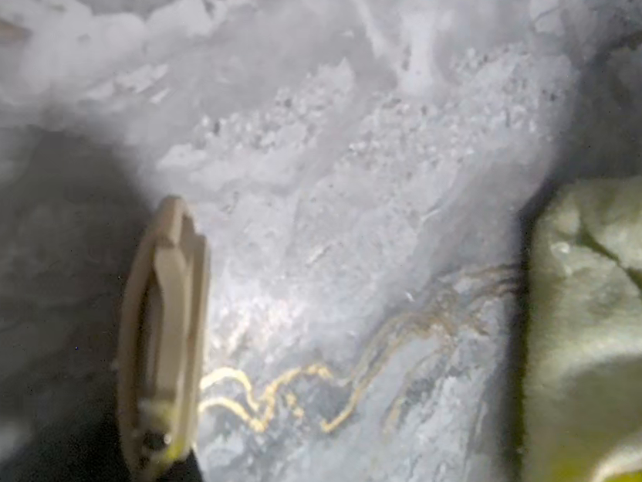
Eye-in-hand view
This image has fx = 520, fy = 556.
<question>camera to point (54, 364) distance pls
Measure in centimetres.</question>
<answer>8.3 centimeters</answer>
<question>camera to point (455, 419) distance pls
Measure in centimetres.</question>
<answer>16.4 centimeters</answer>
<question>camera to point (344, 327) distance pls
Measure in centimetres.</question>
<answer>12.9 centimeters</answer>
